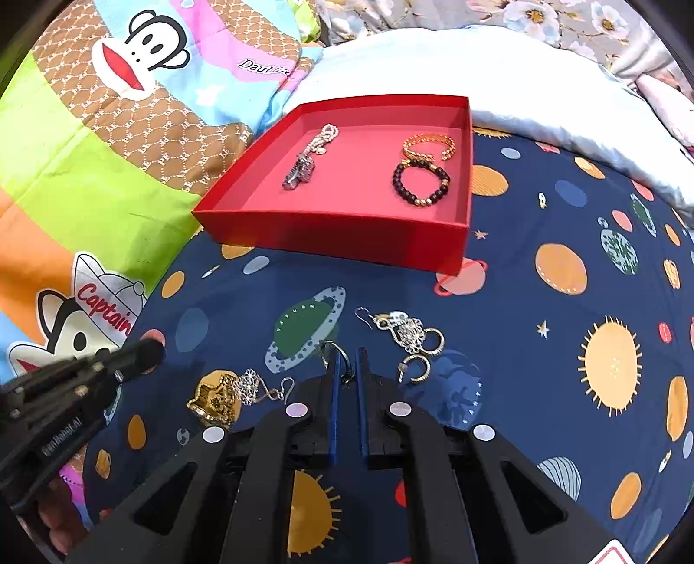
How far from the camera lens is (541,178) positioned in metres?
0.210

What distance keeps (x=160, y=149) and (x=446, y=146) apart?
0.365 metres

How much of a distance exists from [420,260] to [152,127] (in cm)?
39.6

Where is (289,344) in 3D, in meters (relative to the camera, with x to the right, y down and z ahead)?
(-0.041, 0.036, 0.181)

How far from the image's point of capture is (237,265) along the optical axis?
9.19 inches

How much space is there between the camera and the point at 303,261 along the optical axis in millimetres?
215

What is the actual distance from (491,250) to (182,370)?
0.867 ft

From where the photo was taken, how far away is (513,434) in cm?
11.7

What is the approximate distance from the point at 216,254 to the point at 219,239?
1.5 cm

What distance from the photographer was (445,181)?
0.717 feet

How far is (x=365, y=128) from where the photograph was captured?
1.041 ft

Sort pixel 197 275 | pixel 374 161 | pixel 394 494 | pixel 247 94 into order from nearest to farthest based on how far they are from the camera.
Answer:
pixel 394 494, pixel 197 275, pixel 374 161, pixel 247 94

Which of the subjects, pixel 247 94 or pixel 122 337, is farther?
pixel 247 94

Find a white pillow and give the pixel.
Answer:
(521, 86)

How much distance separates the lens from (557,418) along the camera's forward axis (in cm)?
11.2

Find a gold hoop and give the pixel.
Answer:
(414, 368)

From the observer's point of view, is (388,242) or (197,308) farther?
(197,308)

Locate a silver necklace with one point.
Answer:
(308, 160)

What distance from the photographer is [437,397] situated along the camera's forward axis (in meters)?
0.141

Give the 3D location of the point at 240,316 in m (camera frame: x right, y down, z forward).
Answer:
(-0.086, 0.019, 0.202)

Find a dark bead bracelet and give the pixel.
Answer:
(420, 182)

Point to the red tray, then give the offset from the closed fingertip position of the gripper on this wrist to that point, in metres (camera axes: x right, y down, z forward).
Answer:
[338,234], offset (-0.007, -0.076, 0.051)

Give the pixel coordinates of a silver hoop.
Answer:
(333, 358)
